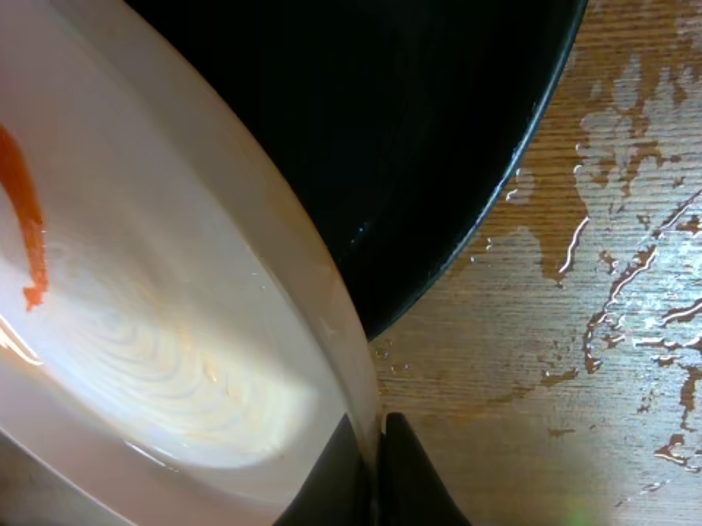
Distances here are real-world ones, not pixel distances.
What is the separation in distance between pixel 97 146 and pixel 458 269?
0.11 metres

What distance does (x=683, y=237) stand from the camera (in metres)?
0.14

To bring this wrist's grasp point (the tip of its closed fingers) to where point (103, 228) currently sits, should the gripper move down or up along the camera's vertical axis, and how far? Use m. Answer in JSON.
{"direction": "up", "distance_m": 0.043}

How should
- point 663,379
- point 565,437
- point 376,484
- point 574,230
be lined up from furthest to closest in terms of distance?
point 565,437 > point 663,379 > point 574,230 > point 376,484

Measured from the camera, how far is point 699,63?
0.12 metres

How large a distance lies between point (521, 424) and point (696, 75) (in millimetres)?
137

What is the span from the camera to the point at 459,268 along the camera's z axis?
16.0 cm

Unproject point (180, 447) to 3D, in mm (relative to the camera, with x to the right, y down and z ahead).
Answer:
(-50, 55, 142)

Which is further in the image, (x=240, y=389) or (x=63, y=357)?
(x=63, y=357)

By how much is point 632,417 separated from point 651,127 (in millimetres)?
112

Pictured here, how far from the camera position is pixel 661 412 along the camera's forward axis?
0.568 feet

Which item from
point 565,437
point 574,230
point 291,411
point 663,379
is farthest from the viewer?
point 565,437

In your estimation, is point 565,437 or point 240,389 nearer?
point 240,389

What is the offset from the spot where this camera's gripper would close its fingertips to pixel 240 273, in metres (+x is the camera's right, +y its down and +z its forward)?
(-0.028, -0.032, 0.011)

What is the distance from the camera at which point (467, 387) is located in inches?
7.32

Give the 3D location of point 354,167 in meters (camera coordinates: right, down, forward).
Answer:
(0.001, -0.030, 0.148)

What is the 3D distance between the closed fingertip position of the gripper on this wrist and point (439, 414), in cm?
11.1

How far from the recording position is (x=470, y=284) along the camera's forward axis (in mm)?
162

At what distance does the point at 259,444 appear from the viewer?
0.13 m

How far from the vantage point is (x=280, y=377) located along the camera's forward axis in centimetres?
11.5

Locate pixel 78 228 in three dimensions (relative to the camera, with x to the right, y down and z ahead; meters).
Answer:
(-0.069, -0.009, 0.123)

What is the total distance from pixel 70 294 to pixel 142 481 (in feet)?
0.21

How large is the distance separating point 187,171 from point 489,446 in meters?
0.17

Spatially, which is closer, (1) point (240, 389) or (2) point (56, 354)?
(1) point (240, 389)

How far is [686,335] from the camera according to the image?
0.15 metres

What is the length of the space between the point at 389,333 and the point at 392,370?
0.02 m

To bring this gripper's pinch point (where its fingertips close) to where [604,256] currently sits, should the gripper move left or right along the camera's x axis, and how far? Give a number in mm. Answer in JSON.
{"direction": "right", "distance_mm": 76}
